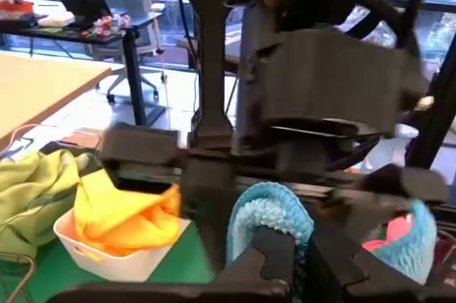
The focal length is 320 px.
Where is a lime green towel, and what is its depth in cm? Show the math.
Position in the image: (3, 199)
Opposite edges: (13, 161), (13, 252)
Span in the image = 252 - 161 = 91 px
True span ≈ 12.8 cm
Depth = focal length · true span / span in the image = 320 · 12.8 / 91 = 45.0 cm
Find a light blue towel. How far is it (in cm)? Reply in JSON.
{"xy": [279, 218], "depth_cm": 8.8}
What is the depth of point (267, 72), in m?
0.136
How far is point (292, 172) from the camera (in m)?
0.152
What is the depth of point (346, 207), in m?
0.168
